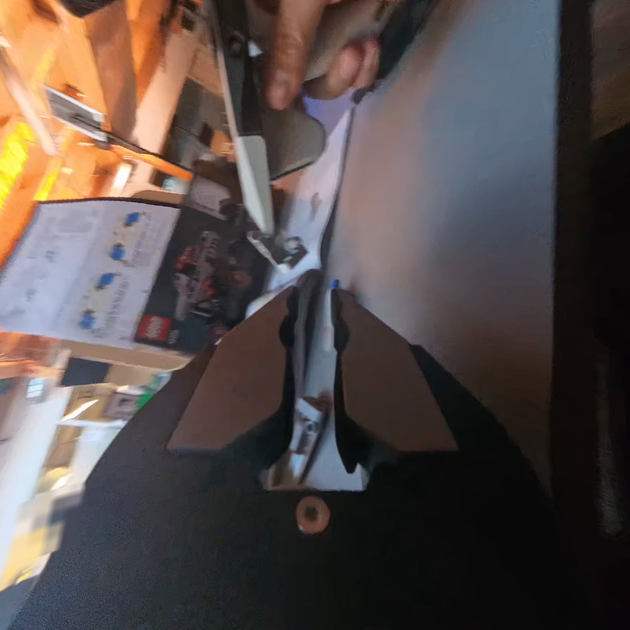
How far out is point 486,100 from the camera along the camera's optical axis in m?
0.143

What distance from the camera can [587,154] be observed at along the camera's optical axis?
0.100 m

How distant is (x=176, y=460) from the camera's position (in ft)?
0.204

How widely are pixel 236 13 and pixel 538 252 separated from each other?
170mm

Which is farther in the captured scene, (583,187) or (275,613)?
(583,187)

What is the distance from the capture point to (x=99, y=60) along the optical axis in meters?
4.187

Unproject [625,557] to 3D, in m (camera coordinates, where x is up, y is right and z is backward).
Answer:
(-0.057, 0.073, -0.066)

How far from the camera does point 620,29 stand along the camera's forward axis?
0.124 metres

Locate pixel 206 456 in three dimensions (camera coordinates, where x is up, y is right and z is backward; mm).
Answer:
(-32, -24, -63)

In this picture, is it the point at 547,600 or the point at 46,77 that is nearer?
the point at 547,600

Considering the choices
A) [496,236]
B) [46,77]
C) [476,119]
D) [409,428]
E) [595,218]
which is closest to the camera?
[409,428]

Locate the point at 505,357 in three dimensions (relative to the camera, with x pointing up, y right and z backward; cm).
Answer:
(-1.5, 6.8, -10.1)

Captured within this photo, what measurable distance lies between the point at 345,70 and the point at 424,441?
21.1 cm

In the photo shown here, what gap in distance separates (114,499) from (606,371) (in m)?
0.124

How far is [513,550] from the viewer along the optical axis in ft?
0.157

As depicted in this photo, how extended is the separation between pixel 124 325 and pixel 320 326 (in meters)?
0.415

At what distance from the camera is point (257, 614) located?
39 mm

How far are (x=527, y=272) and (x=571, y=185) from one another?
0.033m

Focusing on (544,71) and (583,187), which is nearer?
(583,187)

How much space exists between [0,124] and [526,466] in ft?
18.587

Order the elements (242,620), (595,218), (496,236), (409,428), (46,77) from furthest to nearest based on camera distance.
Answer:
(46,77) → (496,236) → (595,218) → (409,428) → (242,620)

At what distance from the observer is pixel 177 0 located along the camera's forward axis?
14.576 feet

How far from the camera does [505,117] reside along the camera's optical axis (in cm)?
13.0
